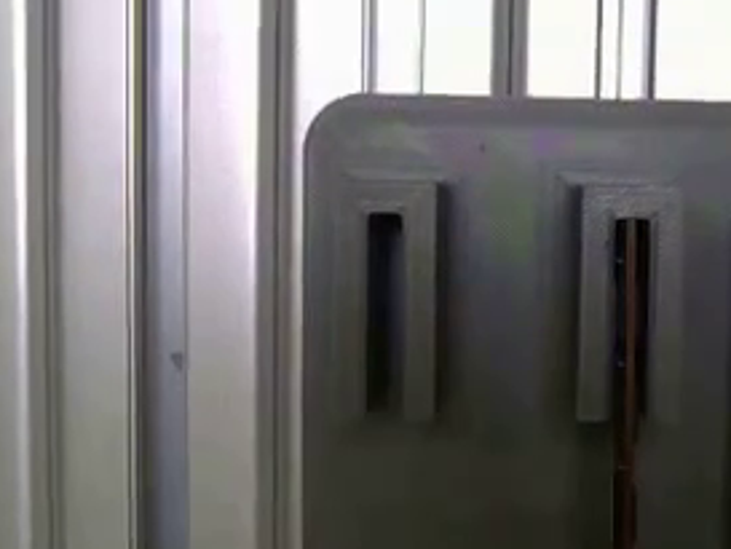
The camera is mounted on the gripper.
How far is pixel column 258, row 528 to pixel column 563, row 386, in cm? Around 5.9 cm.
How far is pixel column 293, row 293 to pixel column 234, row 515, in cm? Around 4.0 cm.
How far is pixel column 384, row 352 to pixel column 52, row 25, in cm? Around 8.0 cm.
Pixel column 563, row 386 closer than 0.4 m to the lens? Yep.
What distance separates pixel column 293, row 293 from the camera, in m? Around 0.186 m.
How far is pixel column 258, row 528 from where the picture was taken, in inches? Around 7.4 in.
